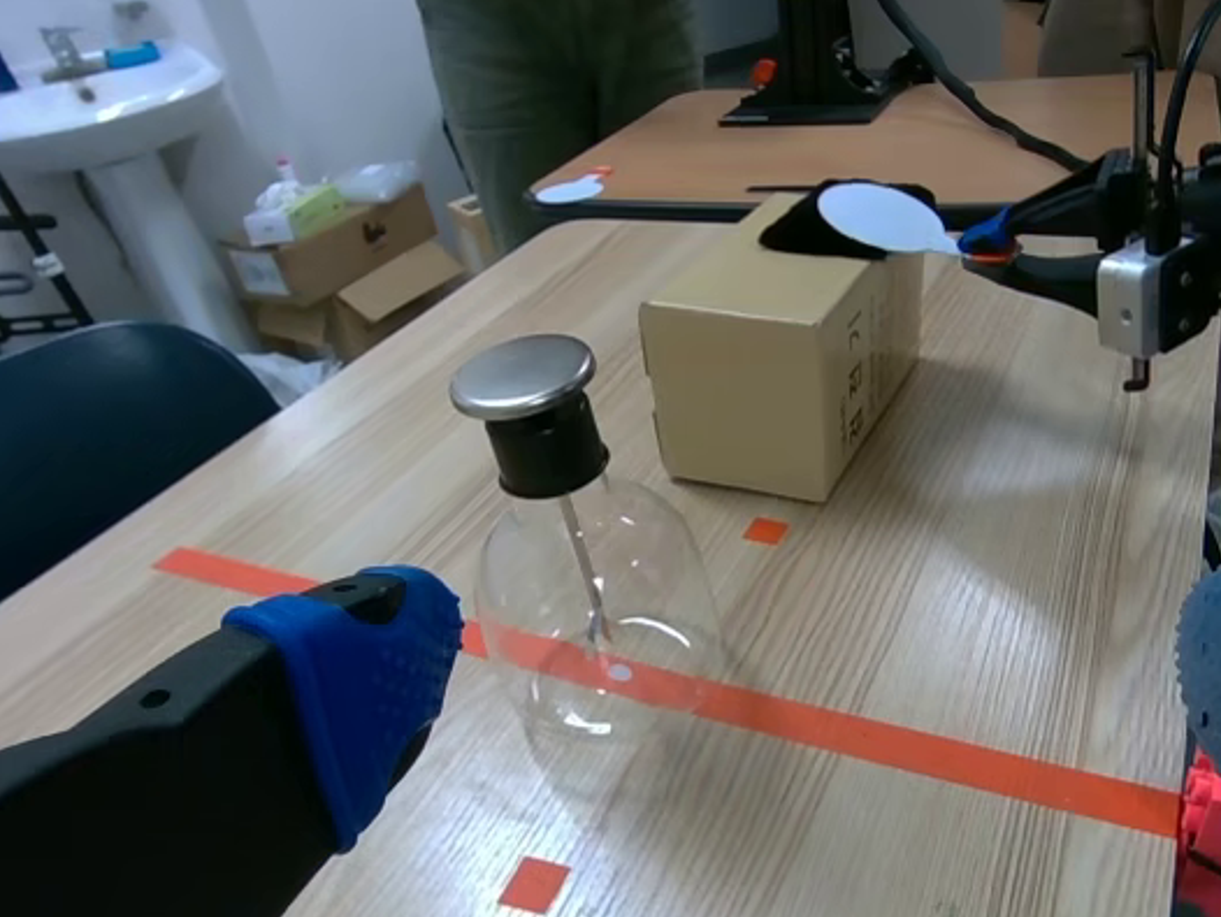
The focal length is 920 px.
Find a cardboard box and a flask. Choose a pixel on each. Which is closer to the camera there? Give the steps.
Cardboard box: pixel (778, 354), depth ≈ 44.0 cm
Flask: pixel (597, 621), depth ≈ 34.2 cm
Compare the depths: 34.2 < 44.0
Closer: flask
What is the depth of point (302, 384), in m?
2.07
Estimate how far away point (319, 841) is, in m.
0.09
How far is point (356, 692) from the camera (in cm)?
9.3
